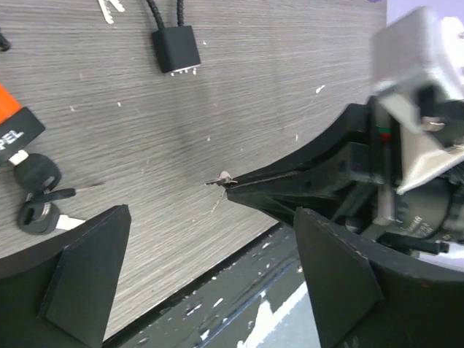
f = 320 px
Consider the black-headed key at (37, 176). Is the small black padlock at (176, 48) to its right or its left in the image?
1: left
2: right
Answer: 2
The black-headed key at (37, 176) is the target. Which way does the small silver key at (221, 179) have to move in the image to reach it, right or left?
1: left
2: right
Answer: 1
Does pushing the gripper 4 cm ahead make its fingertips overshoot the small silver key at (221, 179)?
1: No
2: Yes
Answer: 1
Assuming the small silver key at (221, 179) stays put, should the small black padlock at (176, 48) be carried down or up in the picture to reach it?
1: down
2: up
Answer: 1
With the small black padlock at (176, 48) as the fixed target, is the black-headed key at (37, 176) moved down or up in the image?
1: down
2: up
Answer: 2
